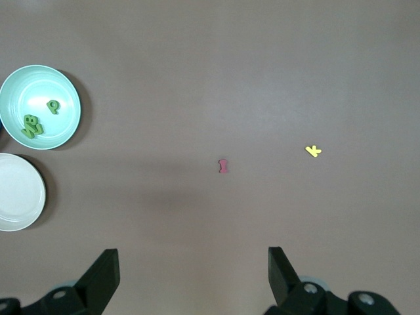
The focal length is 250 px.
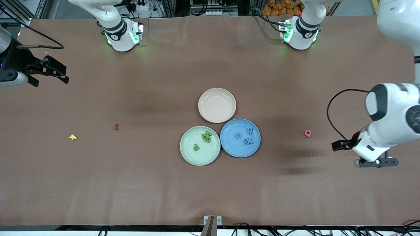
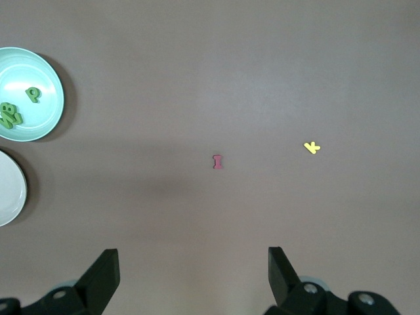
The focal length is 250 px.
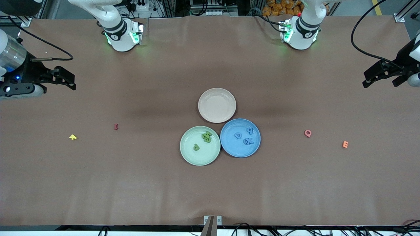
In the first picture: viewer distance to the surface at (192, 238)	26 inches
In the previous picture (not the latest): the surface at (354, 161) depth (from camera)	23 inches
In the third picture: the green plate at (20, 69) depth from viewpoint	22 inches
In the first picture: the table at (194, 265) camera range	26 inches
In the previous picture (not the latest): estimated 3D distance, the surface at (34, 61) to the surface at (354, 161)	30 inches
